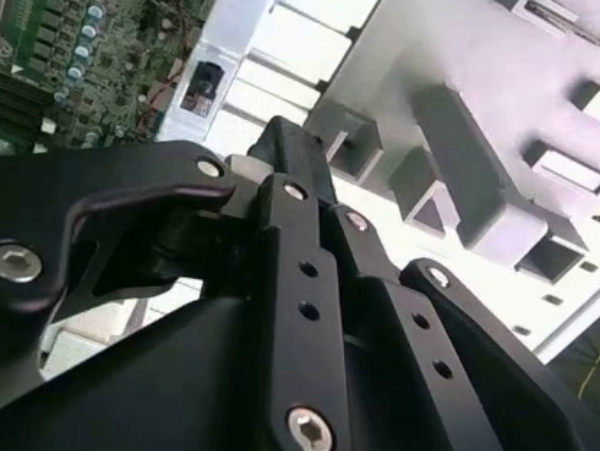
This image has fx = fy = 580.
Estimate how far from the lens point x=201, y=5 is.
I'd estimate 31.4 cm.

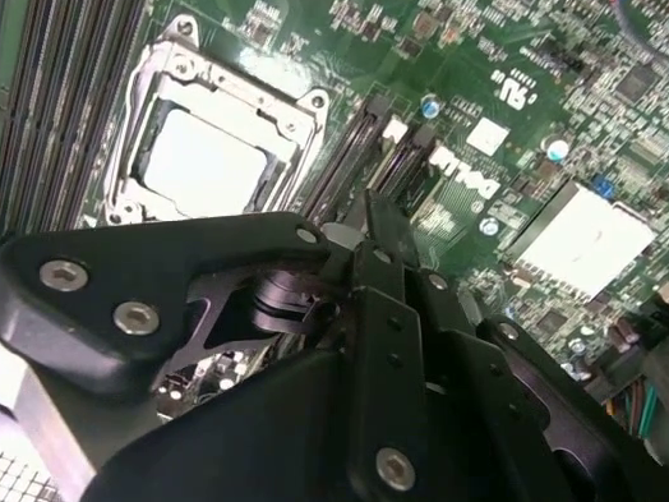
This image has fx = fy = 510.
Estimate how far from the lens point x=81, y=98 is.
I'd estimate 20.4 cm.

